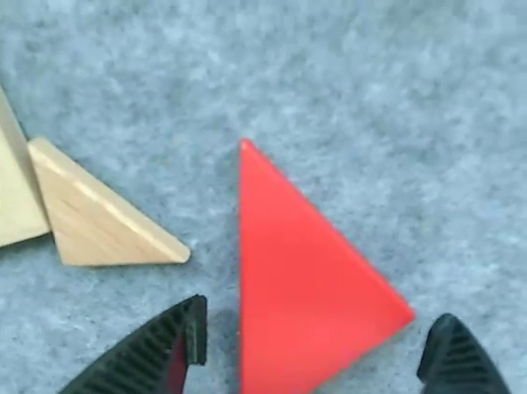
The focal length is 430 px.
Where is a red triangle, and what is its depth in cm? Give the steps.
Location: (319, 308)
Edges: (241, 289), (392, 289)
Size in the image = 392 - 241 = 151 px
Real size ≈ 4.1 cm
Distance = focal length * real size / size in the image = 430 * 4.1 / 151 = 11.7 cm
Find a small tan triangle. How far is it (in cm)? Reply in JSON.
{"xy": [99, 228], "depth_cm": 11.1}
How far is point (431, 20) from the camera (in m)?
0.100
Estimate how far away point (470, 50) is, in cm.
10.2
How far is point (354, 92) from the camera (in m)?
0.106
